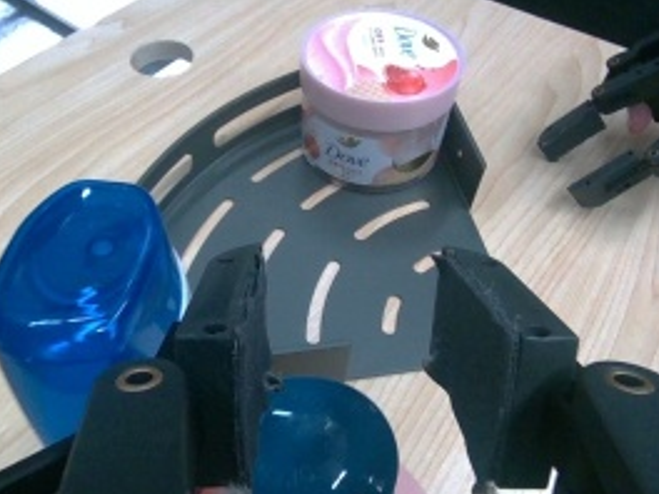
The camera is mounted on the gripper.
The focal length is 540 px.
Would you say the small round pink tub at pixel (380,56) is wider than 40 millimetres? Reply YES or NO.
YES
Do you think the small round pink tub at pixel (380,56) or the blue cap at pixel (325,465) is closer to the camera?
I'd say the blue cap.
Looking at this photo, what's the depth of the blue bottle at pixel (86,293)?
11 centimetres, roughly.
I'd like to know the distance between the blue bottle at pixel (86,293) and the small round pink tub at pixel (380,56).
Roughly 26 centimetres in a straight line.
